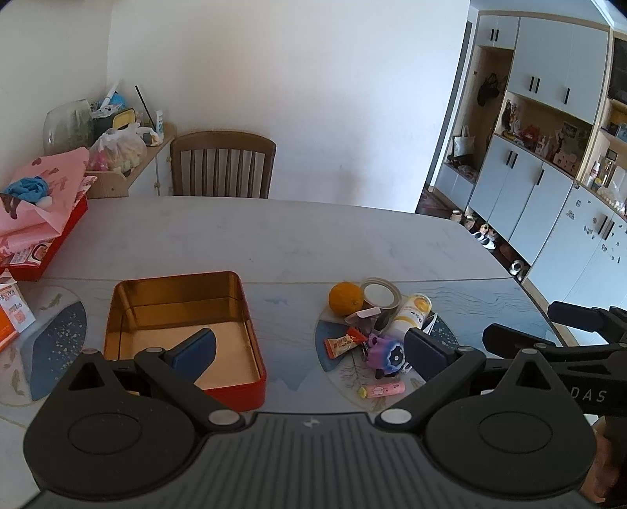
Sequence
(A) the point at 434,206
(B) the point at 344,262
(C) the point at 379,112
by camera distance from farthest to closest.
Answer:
(A) the point at 434,206 > (C) the point at 379,112 > (B) the point at 344,262

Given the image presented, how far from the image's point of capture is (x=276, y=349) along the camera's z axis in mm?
386

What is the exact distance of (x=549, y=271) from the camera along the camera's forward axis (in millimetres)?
1682

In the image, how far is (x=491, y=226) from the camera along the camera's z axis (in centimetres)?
232.5

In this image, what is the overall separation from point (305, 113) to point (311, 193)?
403 mm

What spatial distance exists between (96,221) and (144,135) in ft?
1.681

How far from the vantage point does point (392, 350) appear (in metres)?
0.354

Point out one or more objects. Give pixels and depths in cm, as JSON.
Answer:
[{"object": "pink tube", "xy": [382, 390], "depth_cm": 34.0}, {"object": "table", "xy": [274, 243], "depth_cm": 58.1}, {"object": "red tin", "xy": [235, 396], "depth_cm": 27.4}]

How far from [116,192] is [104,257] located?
27.0cm

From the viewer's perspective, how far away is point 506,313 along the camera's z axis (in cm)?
51.5

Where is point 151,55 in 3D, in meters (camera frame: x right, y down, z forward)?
(-0.661, -0.851, 0.861)

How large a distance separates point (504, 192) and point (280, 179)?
2019 millimetres

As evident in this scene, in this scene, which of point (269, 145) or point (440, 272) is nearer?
point (440, 272)

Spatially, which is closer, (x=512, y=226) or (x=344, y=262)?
(x=344, y=262)

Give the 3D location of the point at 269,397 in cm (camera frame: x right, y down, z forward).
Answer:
(-5.0, 16.6, 32.7)

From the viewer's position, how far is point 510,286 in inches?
23.63

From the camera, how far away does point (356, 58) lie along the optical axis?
104.8 centimetres

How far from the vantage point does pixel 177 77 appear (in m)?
0.958
